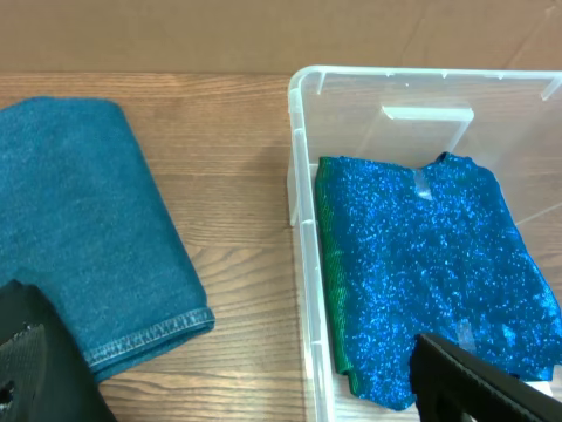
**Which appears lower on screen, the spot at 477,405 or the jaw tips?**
In the shot, the spot at 477,405 appears lower than the jaw tips.

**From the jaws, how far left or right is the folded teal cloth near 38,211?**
Measured sideways from the fingers, the position of the folded teal cloth near 38,211 is 0.176 meters to the left.

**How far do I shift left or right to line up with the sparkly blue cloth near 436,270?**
The lateral move that lines the hand up with the sparkly blue cloth near 436,270 is 0.192 meters to the right.

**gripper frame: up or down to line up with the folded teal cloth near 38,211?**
In the gripper's frame, pointing straight at the folded teal cloth near 38,211 requires the gripper to move down.

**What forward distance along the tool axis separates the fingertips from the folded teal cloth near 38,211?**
The forward distance from the fingertips along the tool axis to the folded teal cloth near 38,211 is 0.246 meters.

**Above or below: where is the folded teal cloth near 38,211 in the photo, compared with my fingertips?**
In the photo, the folded teal cloth near 38,211 is above the fingertips.

